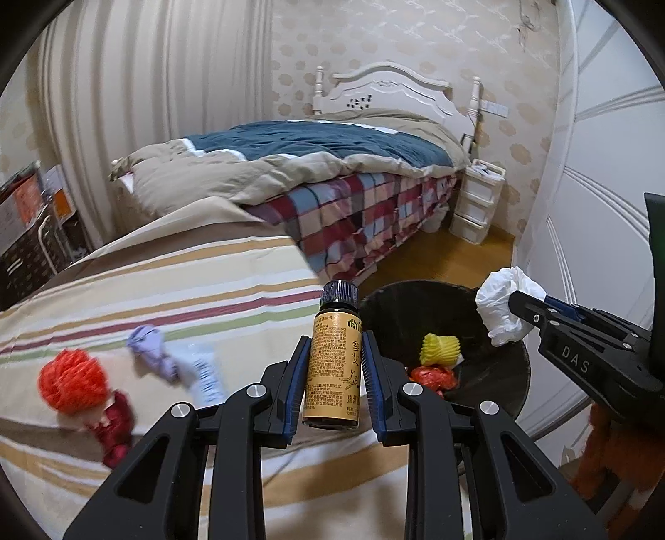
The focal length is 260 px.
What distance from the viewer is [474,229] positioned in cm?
161.5

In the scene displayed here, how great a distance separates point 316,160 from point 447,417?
0.586m

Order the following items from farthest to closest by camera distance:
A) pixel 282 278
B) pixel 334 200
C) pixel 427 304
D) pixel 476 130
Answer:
1. pixel 476 130
2. pixel 334 200
3. pixel 427 304
4. pixel 282 278

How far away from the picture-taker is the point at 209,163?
499 mm

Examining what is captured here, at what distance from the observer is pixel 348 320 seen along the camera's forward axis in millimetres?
113

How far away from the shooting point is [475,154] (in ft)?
5.310

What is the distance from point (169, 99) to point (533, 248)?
2432mm

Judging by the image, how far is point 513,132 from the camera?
4.340ft

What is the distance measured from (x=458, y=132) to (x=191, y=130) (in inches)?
82.64

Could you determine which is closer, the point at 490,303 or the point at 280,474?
the point at 280,474

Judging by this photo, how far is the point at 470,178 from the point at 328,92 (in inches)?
65.82

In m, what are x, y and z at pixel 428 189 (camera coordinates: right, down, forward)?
(0.481, -0.457, 1.176)

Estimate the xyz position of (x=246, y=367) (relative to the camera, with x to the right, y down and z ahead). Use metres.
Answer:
(-0.070, 0.071, 0.187)

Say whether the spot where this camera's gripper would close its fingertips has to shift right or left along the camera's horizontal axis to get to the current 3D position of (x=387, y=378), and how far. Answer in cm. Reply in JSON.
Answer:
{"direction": "right", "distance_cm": 1.9}

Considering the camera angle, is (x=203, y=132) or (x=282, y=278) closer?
(x=282, y=278)

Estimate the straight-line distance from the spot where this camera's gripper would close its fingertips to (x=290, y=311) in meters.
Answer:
0.116

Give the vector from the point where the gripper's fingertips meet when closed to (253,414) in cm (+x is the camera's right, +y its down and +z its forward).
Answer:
(-2.4, 0.6, -6.4)

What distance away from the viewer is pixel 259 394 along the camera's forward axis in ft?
0.237

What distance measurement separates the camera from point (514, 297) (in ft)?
0.522

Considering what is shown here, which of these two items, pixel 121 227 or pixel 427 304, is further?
pixel 121 227

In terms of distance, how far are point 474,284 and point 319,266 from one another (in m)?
1.069

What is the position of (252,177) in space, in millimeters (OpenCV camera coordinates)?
(-155, -195, 443)

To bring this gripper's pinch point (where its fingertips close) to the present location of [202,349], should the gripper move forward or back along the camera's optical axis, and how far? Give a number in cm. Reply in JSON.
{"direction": "forward", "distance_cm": 6.5}

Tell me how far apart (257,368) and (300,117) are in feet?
9.083

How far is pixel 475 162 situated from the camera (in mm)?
1574

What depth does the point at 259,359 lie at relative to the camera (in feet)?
0.637

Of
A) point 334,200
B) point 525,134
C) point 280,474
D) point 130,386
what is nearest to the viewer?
point 280,474
